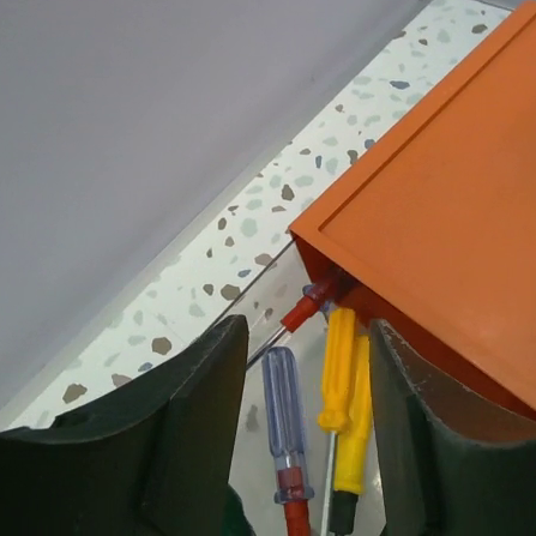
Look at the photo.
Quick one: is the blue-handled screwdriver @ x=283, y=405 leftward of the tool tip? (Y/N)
Y

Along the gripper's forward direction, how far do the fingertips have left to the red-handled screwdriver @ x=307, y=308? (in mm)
79

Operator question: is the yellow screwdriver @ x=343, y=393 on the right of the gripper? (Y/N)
Y

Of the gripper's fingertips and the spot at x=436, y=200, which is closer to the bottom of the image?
the gripper's fingertips

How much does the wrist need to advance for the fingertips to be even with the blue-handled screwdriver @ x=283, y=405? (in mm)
30

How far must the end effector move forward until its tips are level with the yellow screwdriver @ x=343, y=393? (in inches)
1.1

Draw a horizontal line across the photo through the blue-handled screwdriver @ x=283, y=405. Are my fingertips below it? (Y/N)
N

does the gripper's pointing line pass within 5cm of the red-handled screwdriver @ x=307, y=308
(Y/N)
N

